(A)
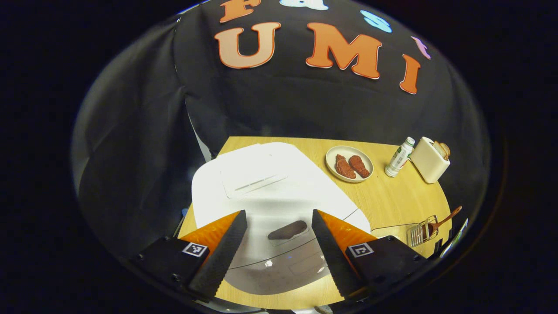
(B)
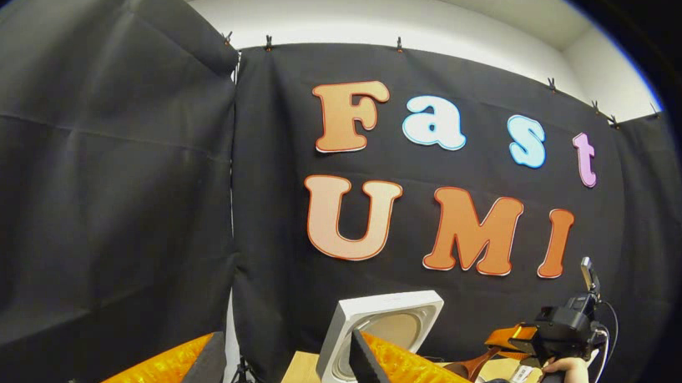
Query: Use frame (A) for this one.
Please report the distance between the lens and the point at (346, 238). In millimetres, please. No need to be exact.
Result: approximately 83mm
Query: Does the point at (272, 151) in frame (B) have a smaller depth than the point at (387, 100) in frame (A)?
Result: no
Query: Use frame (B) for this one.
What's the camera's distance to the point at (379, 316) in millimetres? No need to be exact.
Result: approximately 403mm
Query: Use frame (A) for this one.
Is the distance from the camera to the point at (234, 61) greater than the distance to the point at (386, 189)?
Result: yes
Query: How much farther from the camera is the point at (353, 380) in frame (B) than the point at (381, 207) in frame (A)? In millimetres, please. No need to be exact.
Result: 86mm
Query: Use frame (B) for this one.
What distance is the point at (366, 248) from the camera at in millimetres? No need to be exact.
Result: approximately 868mm
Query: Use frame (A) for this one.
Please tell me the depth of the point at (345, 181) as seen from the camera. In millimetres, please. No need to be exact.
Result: approximately 439mm
